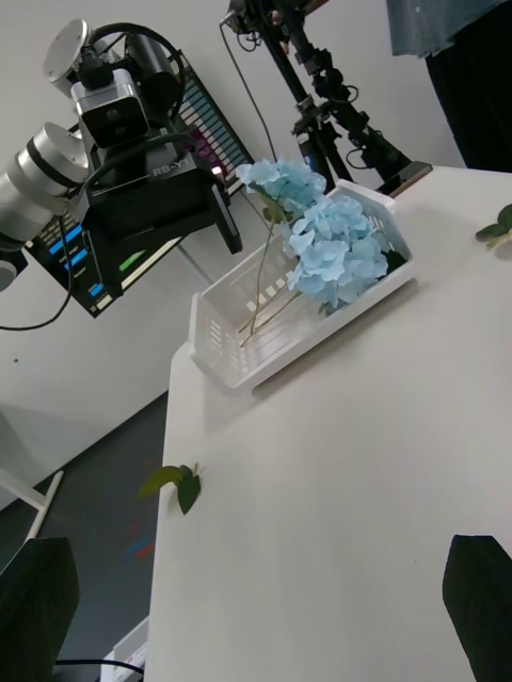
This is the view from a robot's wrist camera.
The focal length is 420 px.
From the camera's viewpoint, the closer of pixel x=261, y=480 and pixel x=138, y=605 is pixel x=261, y=480.
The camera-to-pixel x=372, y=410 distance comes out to 47.8 centimetres.
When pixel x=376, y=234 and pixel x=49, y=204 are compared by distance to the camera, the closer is pixel x=49, y=204.
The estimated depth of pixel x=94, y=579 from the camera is 188.7 centimetres.
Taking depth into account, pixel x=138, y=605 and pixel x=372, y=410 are 156.6 centimetres apart.
